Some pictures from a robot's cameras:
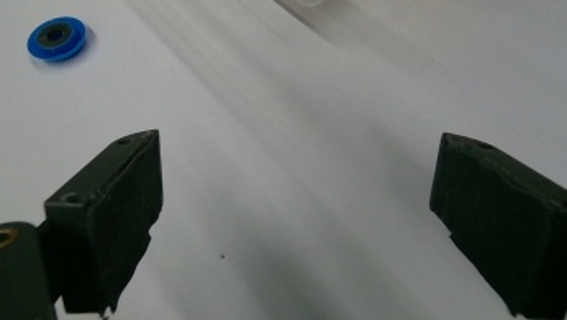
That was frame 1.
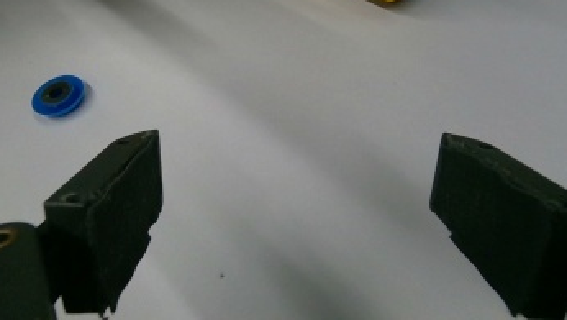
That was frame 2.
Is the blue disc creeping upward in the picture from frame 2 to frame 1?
Yes.
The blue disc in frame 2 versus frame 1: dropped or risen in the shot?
Dropped.
